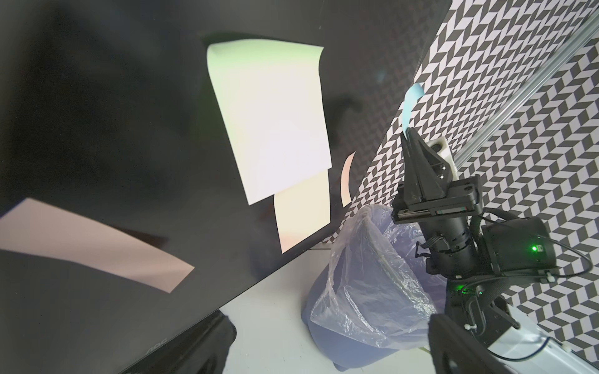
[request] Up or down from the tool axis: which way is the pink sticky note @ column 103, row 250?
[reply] up
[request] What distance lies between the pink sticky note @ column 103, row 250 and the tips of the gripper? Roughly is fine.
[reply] 101 mm
